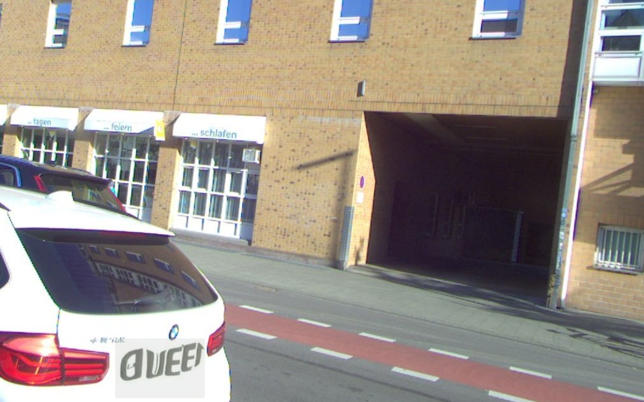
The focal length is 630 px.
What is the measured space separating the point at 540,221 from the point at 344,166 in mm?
16831

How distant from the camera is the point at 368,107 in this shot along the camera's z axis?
17813mm

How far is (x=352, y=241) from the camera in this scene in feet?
59.2

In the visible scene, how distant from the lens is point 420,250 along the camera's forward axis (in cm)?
2551

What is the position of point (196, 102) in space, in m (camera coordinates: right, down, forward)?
(-4.04, -3.07, 19.91)

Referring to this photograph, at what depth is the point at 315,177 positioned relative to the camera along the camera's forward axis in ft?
59.9

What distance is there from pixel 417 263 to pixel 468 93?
7.09 metres

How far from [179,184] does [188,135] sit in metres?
1.93

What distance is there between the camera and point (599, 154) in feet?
53.7

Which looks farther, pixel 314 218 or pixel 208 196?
pixel 208 196

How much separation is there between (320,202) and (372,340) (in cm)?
939

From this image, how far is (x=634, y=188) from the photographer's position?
1606 cm

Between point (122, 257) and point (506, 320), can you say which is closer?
point (122, 257)

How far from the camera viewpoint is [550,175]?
1241 inches

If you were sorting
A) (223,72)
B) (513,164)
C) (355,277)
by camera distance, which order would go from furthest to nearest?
(513,164), (223,72), (355,277)

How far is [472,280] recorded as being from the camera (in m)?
19.1

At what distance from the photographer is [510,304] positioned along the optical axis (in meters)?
15.5

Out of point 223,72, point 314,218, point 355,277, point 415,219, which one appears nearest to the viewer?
point 355,277

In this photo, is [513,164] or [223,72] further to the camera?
[513,164]

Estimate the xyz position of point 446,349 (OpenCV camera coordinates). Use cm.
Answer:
(173, 204, 937)

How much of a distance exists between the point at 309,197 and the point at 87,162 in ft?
28.6

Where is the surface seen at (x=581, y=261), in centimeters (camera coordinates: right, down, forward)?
(612, 140, 1636)

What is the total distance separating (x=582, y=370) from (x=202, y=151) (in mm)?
13655
